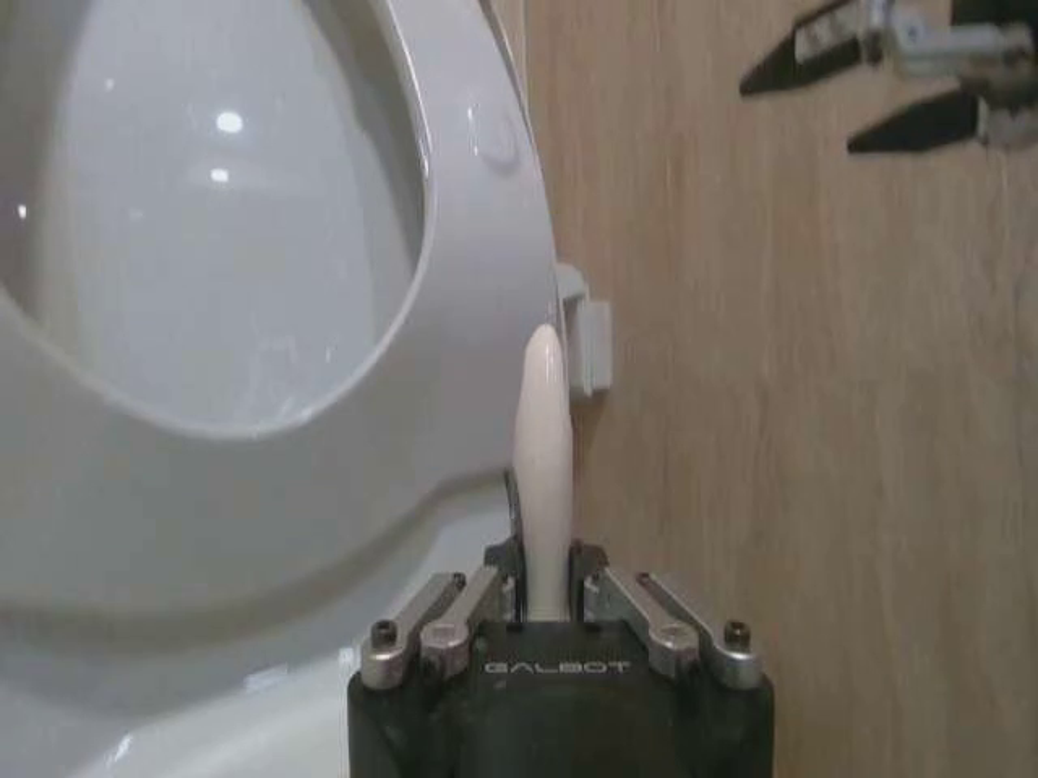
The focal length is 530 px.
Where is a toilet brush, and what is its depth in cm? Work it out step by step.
Position in the image: (542, 462)
Opposite edges: (513, 474), (571, 472)
Apparent size = sqrt((571 - 513)^2 + (474 - 472)^2) = 58 px
Physical size: about 2.1 cm
Distance = focal length * physical size / apparent size = 530 * 2.1 / 58 = 19.2 cm
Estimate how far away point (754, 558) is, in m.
0.568
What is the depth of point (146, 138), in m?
0.288
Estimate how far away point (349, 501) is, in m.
0.253
